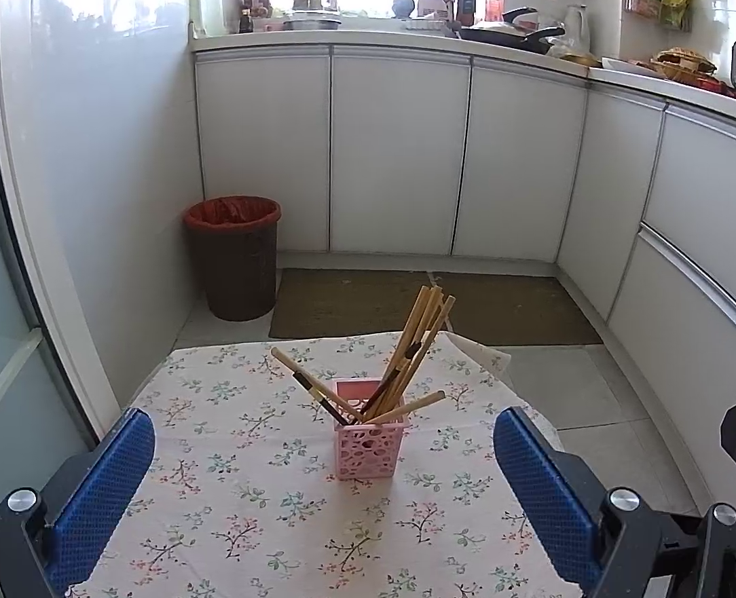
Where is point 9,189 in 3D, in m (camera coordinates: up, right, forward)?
(0.108, -0.341, 0.282)

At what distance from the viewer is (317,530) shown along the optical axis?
0.403 metres

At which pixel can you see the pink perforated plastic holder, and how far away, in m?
(369,442), 0.433 m

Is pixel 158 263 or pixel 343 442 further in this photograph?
pixel 158 263

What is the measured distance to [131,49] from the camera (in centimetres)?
65.2

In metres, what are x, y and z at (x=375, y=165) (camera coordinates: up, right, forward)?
(0.399, 0.028, 1.210)

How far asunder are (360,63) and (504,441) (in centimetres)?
116.8

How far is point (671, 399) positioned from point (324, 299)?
40.07 inches

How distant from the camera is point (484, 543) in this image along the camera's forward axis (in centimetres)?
39.5

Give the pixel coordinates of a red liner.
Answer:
(234,212)

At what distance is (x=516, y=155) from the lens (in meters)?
1.201

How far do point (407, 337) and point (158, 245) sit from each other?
73.8cm

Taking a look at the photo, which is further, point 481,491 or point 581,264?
point 581,264

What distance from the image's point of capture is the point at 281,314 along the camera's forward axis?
1197 mm

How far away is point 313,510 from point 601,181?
1.176 meters

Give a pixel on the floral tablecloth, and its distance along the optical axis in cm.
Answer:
(259, 573), 34.9 cm

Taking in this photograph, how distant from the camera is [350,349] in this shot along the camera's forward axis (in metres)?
0.652

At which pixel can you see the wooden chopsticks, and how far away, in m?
(412, 356), 0.452 m

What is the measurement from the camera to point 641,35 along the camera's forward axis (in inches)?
44.56

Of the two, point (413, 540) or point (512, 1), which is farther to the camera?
point (512, 1)

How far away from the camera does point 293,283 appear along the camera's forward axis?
133.9 cm

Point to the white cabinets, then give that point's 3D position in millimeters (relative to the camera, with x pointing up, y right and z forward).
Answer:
(395, 153), at (432, 87, 1192)
